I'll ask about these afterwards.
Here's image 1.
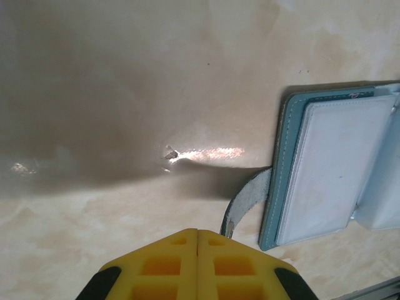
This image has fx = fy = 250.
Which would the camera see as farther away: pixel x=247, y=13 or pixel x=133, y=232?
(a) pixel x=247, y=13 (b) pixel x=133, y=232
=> b
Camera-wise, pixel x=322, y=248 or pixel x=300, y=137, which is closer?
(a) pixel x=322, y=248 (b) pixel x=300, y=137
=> b
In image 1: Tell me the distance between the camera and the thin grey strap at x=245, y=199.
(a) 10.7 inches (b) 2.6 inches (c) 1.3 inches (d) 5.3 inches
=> d
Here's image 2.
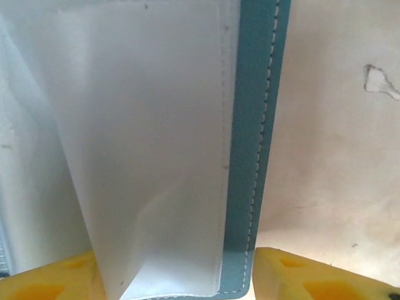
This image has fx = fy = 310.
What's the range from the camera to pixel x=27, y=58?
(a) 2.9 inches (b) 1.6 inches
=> a
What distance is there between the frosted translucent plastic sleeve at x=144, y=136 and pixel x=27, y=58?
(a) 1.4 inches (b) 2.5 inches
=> a
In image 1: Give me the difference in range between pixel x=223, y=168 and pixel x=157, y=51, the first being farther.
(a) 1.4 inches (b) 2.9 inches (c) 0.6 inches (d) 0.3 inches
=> a
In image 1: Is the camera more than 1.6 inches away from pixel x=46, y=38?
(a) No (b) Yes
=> b
